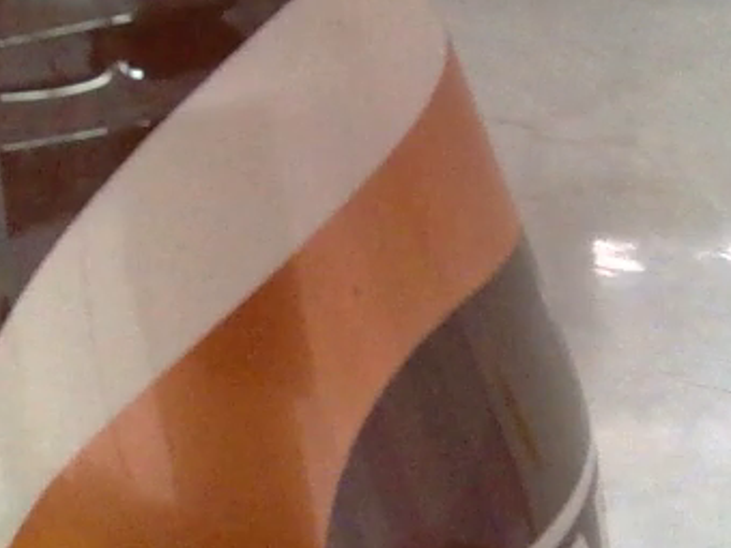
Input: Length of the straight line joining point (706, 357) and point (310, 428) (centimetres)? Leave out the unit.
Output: 9.9
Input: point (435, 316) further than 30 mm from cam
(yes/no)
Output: Yes
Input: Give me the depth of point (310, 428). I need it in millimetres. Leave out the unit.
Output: 54
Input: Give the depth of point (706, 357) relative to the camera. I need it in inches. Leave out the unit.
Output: 5.3
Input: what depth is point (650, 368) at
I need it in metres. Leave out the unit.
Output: 0.138
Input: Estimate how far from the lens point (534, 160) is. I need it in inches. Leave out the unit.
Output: 4.9
